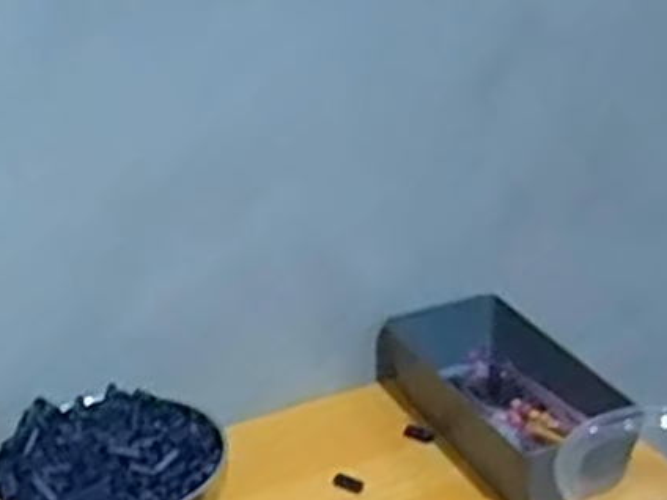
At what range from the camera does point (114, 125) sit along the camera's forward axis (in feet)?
2.130

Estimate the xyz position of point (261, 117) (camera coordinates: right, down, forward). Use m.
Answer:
(-0.043, -0.082, 0.705)

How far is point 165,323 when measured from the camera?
69.7cm

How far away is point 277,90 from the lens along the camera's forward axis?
712 millimetres

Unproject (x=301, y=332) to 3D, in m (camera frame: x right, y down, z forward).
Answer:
(-0.021, 0.055, 0.756)

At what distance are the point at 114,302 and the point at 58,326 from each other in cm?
3.4

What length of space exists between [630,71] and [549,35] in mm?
99

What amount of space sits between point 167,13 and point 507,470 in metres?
0.328

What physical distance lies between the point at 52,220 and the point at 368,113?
0.725 feet

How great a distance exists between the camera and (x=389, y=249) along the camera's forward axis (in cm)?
77.6

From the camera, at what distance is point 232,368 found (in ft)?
2.386

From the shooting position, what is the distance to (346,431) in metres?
0.733

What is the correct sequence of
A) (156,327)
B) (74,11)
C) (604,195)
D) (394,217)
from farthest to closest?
(604,195)
(394,217)
(156,327)
(74,11)

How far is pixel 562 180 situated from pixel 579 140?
0.107ft

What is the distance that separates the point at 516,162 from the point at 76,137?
0.334 m

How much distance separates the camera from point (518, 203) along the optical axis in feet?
2.754

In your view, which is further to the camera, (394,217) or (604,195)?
(604,195)

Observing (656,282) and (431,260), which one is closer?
(431,260)

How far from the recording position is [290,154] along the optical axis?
0.721 m

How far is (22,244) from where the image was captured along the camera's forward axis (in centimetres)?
63.8

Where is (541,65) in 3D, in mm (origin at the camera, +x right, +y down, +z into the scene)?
(150, -133, 807)

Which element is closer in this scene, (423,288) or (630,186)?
(423,288)

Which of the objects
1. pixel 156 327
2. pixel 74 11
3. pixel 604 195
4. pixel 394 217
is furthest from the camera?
pixel 604 195
